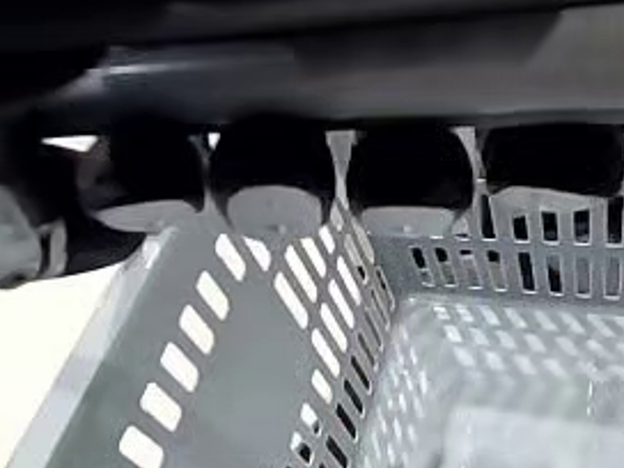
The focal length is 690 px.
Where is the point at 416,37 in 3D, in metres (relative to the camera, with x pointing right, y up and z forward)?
(0.010, 0.019, 0.069)

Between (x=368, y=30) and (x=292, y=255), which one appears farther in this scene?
(x=292, y=255)

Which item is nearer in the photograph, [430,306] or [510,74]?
[510,74]

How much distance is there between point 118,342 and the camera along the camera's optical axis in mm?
179

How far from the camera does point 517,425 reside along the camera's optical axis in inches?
13.10

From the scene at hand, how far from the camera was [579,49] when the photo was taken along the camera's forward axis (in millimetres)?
64

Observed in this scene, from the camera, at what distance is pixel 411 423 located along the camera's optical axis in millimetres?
343

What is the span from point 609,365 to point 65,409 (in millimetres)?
266

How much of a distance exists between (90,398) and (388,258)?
0.693ft

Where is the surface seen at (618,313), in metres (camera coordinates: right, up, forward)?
(0.150, -0.039, 0.351)

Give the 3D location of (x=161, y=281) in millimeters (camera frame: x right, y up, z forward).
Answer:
(-43, -13, 196)

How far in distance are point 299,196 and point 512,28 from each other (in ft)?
0.09

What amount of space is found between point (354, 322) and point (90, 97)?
0.25m

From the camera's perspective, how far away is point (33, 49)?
0.06m

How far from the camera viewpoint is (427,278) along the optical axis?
14.71 inches

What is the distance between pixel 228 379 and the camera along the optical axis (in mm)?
231

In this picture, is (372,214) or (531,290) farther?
(531,290)

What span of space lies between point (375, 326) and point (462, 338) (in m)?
0.05

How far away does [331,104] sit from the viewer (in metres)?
0.07

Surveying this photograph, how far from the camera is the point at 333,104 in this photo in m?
0.07

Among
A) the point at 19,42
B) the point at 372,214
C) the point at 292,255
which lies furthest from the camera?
the point at 292,255

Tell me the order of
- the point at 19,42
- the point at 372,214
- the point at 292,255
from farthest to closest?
the point at 292,255
the point at 372,214
the point at 19,42
